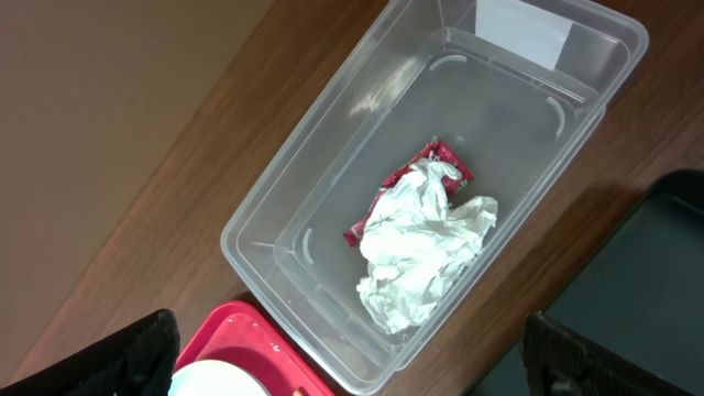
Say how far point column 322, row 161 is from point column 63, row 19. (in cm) 27.7 cm
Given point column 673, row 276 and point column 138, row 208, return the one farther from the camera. point column 138, row 208
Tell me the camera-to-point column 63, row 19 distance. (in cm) 33.3 cm
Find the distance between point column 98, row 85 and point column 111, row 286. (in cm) 27.4 cm
